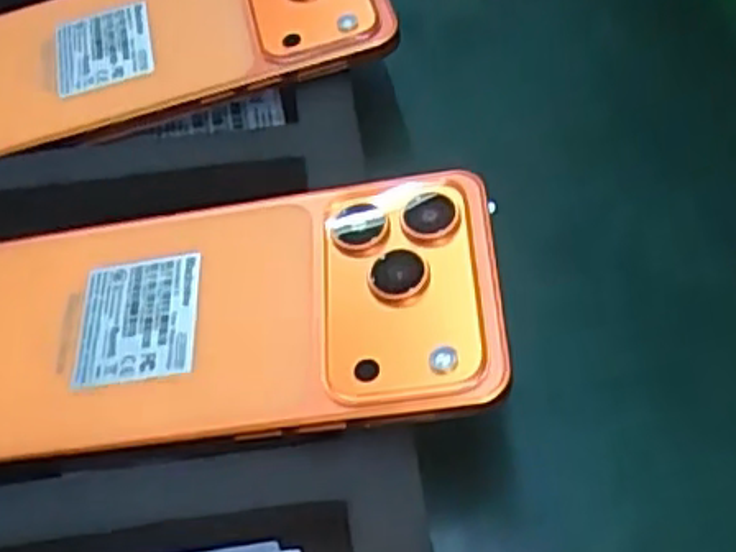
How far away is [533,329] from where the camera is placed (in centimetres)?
30.0

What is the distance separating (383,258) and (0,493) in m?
0.118

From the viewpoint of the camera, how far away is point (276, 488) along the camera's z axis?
0.242 m

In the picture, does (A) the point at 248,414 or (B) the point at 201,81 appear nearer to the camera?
(A) the point at 248,414

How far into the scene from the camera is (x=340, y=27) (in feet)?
1.037

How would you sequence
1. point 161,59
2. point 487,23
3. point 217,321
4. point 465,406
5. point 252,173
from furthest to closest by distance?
point 487,23 → point 161,59 → point 252,173 → point 217,321 → point 465,406

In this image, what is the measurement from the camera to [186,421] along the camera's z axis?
0.250 metres

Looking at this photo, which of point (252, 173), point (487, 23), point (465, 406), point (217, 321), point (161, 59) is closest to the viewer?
point (465, 406)

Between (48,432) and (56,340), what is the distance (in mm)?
29

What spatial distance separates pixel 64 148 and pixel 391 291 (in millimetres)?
128

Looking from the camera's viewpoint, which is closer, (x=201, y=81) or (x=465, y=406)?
(x=465, y=406)

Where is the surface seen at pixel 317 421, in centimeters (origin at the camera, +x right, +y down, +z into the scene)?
(-1.3, 3.7, 24.5)

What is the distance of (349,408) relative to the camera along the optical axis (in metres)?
0.243

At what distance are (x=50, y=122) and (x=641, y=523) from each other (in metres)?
0.230

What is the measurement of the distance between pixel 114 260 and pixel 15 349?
38mm

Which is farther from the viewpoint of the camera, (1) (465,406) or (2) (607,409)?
(2) (607,409)

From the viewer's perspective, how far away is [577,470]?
0.900ft

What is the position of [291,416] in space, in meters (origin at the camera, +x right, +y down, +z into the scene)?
(-0.020, 0.036, 0.246)

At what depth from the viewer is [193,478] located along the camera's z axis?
0.801ft

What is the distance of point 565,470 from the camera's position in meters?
0.275

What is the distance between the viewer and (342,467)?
0.246 meters

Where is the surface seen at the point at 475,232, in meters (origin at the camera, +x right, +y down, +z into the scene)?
(0.030, -0.012, 0.260)

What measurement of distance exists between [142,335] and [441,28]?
0.609ft
